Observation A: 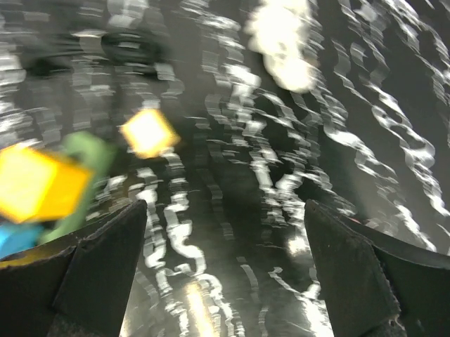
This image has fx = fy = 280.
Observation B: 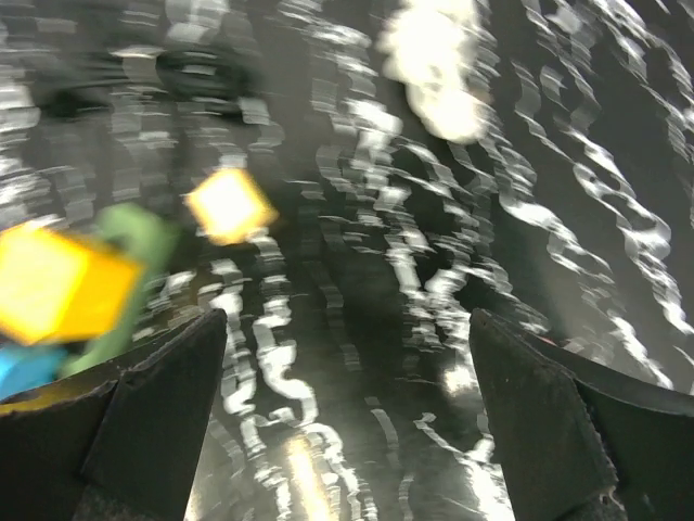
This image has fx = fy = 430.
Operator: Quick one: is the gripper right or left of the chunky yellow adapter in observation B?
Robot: right
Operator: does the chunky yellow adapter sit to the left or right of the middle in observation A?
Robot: left
